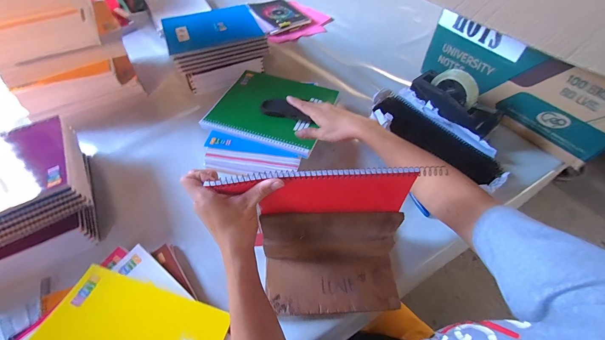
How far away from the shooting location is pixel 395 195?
38.6 centimetres

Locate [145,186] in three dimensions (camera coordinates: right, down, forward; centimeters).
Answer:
(-32.8, 3.5, 56.5)

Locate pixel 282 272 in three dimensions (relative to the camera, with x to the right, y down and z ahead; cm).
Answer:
(-3.3, 16.7, 44.3)

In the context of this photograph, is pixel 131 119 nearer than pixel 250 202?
No

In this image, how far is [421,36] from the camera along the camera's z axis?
0.82 m

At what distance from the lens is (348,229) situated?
41.9 centimetres

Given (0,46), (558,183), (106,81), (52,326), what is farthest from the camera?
(558,183)

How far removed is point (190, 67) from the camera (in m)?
0.70

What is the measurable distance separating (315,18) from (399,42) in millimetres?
319

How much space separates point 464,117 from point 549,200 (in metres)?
1.09

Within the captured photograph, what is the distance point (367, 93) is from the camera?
775 millimetres

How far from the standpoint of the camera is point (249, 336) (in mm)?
299

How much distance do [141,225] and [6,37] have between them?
450 millimetres

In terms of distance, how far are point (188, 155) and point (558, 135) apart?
0.79 m

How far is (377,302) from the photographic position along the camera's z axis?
415mm

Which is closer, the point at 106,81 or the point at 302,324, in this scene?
the point at 302,324

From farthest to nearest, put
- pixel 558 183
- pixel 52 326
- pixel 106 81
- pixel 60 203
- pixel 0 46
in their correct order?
pixel 558 183 > pixel 106 81 > pixel 0 46 > pixel 60 203 > pixel 52 326

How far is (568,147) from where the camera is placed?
0.56 meters

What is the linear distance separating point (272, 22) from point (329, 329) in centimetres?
91.8

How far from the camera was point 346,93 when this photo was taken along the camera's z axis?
743mm

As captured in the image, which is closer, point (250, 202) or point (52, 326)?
point (250, 202)

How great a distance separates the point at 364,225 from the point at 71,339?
1.418 ft

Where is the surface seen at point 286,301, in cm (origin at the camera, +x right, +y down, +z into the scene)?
(-2.4, 20.2, 41.6)
